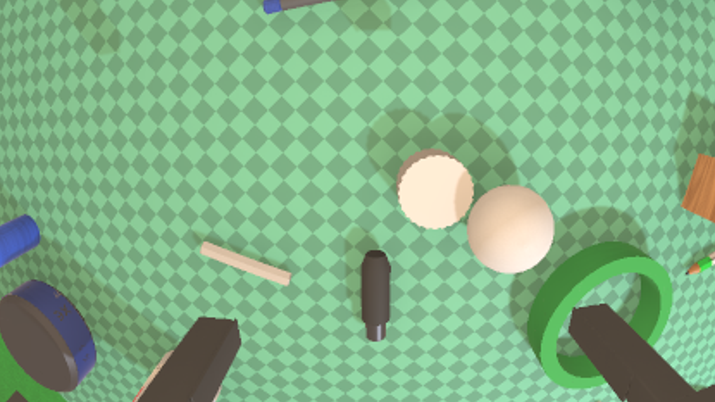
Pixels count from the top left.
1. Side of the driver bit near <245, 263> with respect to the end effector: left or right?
left
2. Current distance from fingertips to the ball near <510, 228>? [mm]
72
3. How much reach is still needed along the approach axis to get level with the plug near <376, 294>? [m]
0.078
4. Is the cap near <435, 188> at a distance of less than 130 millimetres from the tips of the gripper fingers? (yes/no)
yes
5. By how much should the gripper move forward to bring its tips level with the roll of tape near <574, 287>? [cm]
6.9
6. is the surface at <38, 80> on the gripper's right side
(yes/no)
no
